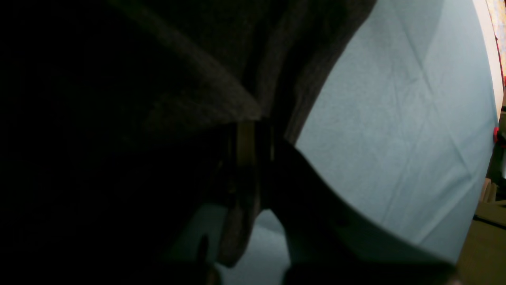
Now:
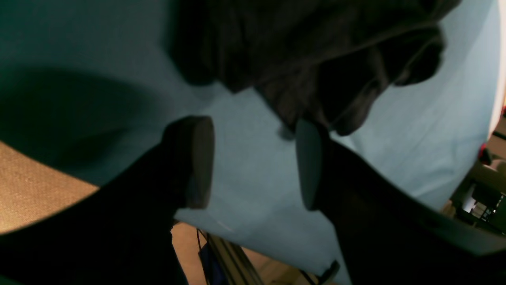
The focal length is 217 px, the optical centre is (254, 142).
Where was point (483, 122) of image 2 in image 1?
[483, 109]
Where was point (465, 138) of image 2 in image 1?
[469, 136]
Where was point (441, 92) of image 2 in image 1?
[401, 114]
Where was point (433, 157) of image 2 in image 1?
[433, 176]
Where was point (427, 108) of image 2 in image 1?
[391, 139]
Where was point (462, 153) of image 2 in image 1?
[473, 150]
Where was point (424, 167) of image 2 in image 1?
[425, 193]
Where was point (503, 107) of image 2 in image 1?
[502, 81]
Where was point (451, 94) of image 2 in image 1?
[418, 107]
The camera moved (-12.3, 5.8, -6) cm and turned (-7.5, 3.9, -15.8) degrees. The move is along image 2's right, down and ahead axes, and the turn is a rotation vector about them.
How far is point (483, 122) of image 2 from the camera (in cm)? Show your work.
Match in image 1: (483, 109)
Lens distortion: too large to triangulate
Depth ≈ 60.6 cm
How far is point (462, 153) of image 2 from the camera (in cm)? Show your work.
Match in image 1: (473, 150)
Lens distortion: small
Corrected for the turn = (473, 150) rotated by (7.5, -3.9, 15.8) degrees = (437, 175)
Disparity in x = 437 - 462 = -25 px
Pixels from centre = 437 - 254 = 183 px
Depth = (focal length * move right - pixels from centre * move ahead) / disparity = (217 * (-12.3) - 183 * (-6)) / (-25) = (-2669.1 - (-1098)) / (-25) = -1571.1 / (-25) = 62.8 cm
